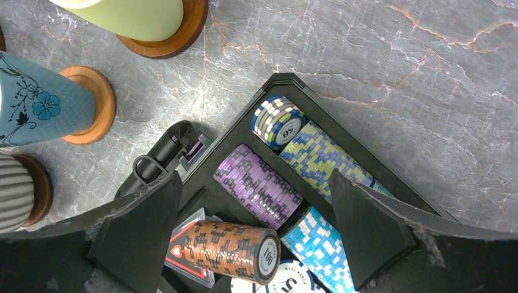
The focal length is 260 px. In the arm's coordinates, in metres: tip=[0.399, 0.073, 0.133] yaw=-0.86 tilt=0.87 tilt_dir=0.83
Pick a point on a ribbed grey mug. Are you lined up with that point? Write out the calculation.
Ribbed grey mug: pixel (11, 192)
Spot straight below the gripper: (267, 166)
Offset right in the image ~ -0.274 m
Offset up in the image ~ -0.033 m
Image right, in the arm's axes = (cos(yaw), sin(yaw)) = (cos(-0.86), sin(-0.86)) = (0.652, -0.758)
Image up, in the arm's axes = (-sin(yaw), cos(yaw)) = (0.758, 0.652)
Move = offset right * image right + offset up * image up = -0.274 * (0.652, -0.758) + (-0.033) * (0.758, 0.652) = (-0.204, 0.186) m
Target = tip + move = (0.399, 0.073) + (-0.204, 0.186) = (0.195, 0.259) m
Length of the move = sqrt((-0.204)**2 + 0.186**2) = 0.276 m
Lined up (within 0.02 m)? 0.276 >= 0.02, so no
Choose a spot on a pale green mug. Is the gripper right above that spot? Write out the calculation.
Pale green mug: pixel (134, 15)
Spot straight below the gripper: (267, 166)
Offset right in the image ~ -0.103 m
Offset up in the image ~ 0.120 m
Image right, in the arm's axes = (cos(yaw), sin(yaw)) = (cos(-0.86), sin(-0.86)) = (0.652, -0.758)
Image up, in the arm's axes = (-sin(yaw), cos(yaw)) = (0.758, 0.652)
Move = offset right * image right + offset up * image up = -0.103 * (0.652, -0.758) + 0.120 * (0.758, 0.652) = (0.024, 0.156) m
Target = tip + move = (0.399, 0.073) + (0.024, 0.156) = (0.423, 0.229) m
Length of the move = sqrt(0.024**2 + 0.156**2) = 0.158 m
Lined up (within 0.02 m)? 0.158 >= 0.02, so no
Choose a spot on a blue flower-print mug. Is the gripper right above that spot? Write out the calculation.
Blue flower-print mug: pixel (36, 104)
Spot straight below the gripper: (267, 166)
Offset right in the image ~ -0.189 m
Offset up in the image ~ 0.052 m
Image right, in the arm's axes = (cos(yaw), sin(yaw)) = (cos(-0.86), sin(-0.86)) = (0.652, -0.758)
Image up, in the arm's axes = (-sin(yaw), cos(yaw)) = (0.758, 0.652)
Move = offset right * image right + offset up * image up = -0.189 * (0.652, -0.758) + 0.052 * (0.758, 0.652) = (-0.084, 0.177) m
Target = tip + move = (0.399, 0.073) + (-0.084, 0.177) = (0.315, 0.250) m
Length of the move = sqrt((-0.084)**2 + 0.177**2) = 0.196 m
Lined up (within 0.02 m)? 0.196 >= 0.02, so no
